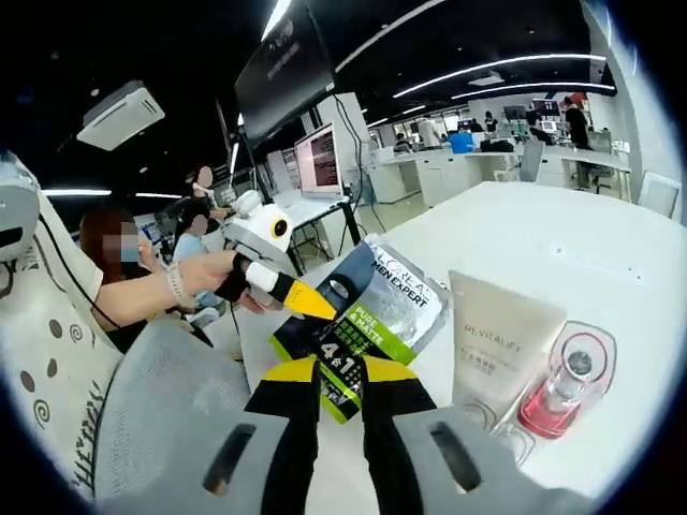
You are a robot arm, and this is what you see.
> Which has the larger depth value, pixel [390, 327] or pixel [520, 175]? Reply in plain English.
Pixel [520, 175] sits farther back.
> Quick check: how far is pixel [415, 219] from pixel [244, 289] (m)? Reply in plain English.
About 0.60m.
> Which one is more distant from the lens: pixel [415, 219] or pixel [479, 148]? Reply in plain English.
Pixel [479, 148] is the more distant one.
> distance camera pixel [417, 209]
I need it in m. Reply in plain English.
Somewhere near 3.03m.
